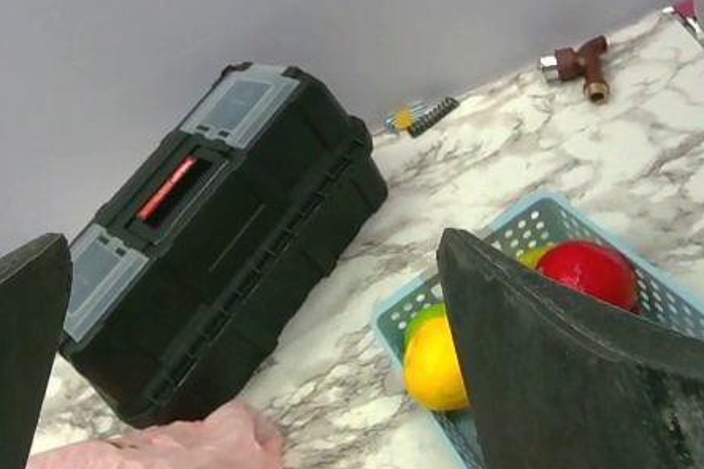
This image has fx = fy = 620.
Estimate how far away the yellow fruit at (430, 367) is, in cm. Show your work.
Actual size ≈ 6.4 cm
Endpoints: (421, 327), (441, 410)
Apparent size = sqrt((441 - 421)^2 + (410 - 327)^2) = 85 px
Distance from the camera = focal length * actual size / apparent size = 620 * 6.4 / 85 = 46.7 cm
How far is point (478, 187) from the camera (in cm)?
73.2
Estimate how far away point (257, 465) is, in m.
0.561
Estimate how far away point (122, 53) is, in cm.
85.0
